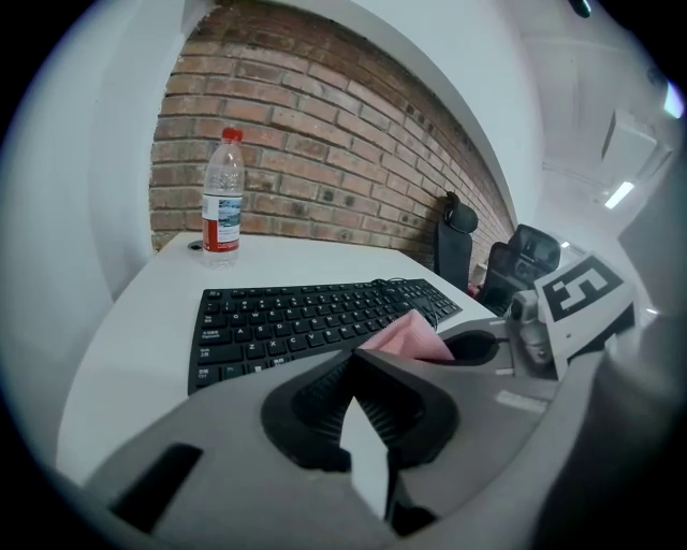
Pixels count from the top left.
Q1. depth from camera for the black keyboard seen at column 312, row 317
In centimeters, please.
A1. About 18 centimeters.

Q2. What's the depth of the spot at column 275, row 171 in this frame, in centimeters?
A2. It's roughly 37 centimeters from the lens.

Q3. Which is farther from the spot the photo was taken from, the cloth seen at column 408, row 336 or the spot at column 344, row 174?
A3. That's the spot at column 344, row 174.

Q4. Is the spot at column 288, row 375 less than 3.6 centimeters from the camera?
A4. no

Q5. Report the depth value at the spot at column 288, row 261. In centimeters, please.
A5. 34 centimeters.

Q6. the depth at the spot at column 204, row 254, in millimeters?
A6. The depth is 224 millimeters.

